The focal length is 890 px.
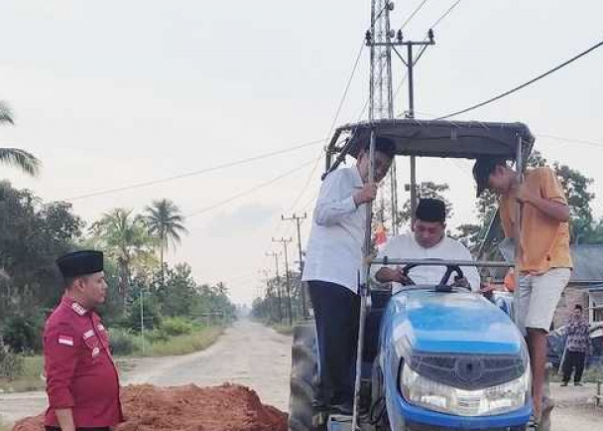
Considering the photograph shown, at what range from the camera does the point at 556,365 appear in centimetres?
2118

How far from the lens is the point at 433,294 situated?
4.72m

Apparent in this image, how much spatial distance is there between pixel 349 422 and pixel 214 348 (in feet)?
141

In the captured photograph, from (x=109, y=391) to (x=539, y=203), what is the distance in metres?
2.60

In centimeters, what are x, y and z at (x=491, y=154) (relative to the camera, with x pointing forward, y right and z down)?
(585, 125, -40)

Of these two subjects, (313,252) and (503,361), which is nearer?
(503,361)

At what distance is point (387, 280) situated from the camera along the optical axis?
5.18 meters

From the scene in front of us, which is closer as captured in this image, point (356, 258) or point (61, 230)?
point (356, 258)

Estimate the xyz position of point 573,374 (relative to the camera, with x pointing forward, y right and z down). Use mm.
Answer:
(19944, 6098, 3566)

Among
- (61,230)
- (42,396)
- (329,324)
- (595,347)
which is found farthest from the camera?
(61,230)

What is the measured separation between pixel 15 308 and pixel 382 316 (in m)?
25.1

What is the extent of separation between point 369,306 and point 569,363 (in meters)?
14.3

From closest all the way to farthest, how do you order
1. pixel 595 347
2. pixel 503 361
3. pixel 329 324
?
pixel 503 361 → pixel 329 324 → pixel 595 347

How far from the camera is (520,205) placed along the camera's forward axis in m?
5.14

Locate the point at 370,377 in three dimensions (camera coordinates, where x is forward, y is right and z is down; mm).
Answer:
(5134, 399, 938)

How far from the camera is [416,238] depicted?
552cm

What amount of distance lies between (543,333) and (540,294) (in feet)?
0.73

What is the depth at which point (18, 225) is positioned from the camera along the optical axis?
1073 inches

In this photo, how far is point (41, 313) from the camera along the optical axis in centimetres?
3227

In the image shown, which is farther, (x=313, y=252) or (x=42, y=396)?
(x=42, y=396)

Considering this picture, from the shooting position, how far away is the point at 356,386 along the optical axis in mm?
4731

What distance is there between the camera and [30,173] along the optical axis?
3267cm

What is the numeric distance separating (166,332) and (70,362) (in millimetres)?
48381
